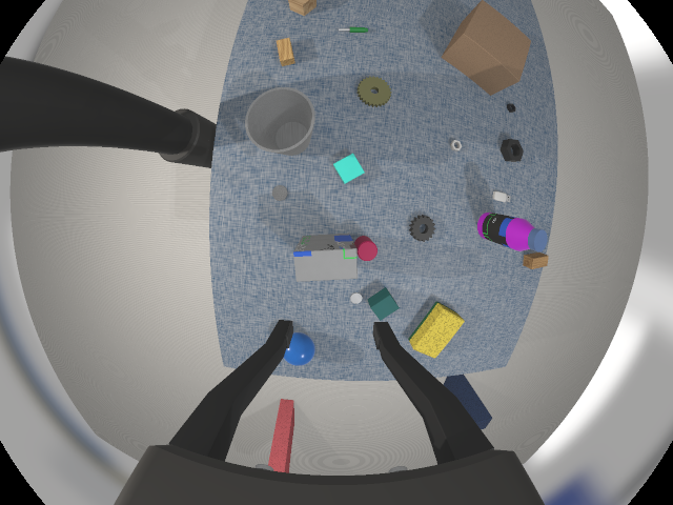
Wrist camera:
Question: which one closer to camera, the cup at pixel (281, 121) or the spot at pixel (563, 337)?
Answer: cup at pixel (281, 121)

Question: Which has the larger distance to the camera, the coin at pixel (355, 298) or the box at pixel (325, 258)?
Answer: coin

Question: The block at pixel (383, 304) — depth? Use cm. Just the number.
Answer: 35.1

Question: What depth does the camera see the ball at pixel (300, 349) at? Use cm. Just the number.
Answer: 34.5

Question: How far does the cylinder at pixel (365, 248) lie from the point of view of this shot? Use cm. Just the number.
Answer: 31.8

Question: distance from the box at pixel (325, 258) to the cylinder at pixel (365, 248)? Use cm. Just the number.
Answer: 7.8

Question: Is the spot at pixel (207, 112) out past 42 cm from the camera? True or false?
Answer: True

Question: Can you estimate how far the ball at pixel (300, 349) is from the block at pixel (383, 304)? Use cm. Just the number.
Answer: 14.5

